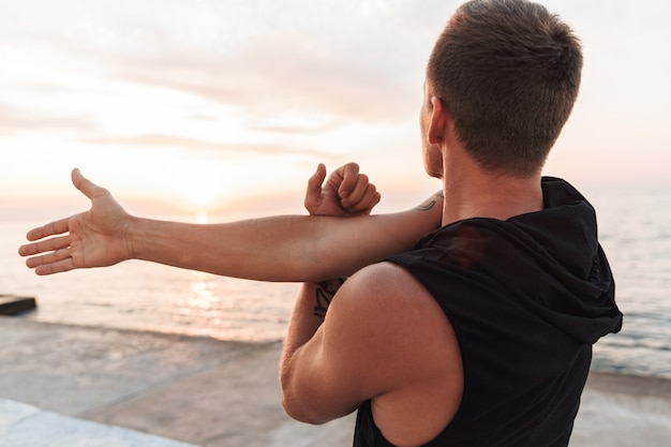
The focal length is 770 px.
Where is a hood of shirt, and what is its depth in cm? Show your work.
Pixel: (545, 261)
Edge pixels: (457, 222), (620, 312)
Apparent size = sqrt((620 - 457)^2 + (312 - 222)^2) = 186 px
Actual size ≈ 24.0 cm
Depth = focal length * actual size / apparent size = 770 * 24.0 / 186 = 99.4 cm
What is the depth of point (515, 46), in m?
1.014
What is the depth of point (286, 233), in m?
1.327
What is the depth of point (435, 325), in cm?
92.7
